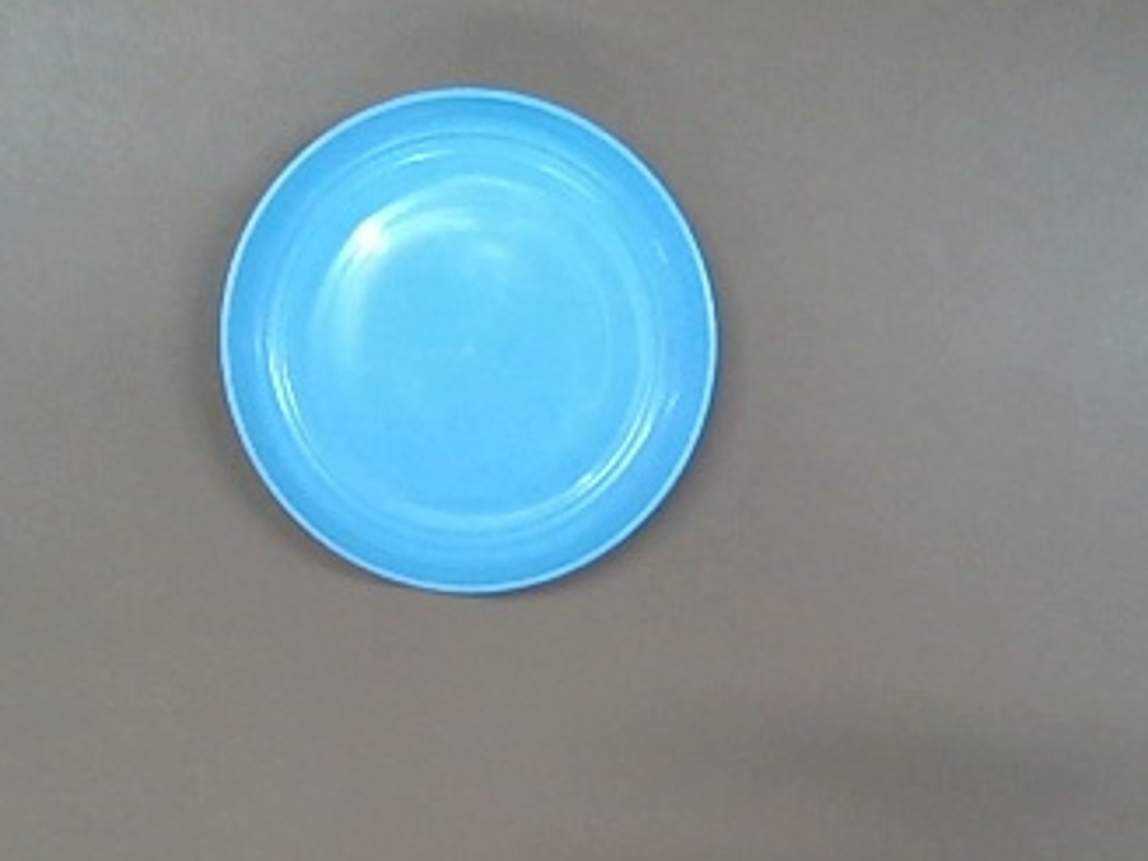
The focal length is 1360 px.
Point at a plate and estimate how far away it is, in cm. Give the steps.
Location: (470, 299)
Opposite edges: (469, 89), (469, 589)
Apparent size = 589 − 89 = 500 px
Actual size ≈ 20.1 cm
Depth = focal length × actual size / apparent size = 1360 × 20.1 / 500 = 54.7 cm
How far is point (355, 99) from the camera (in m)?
0.546
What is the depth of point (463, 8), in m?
0.541
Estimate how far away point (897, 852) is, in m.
0.626
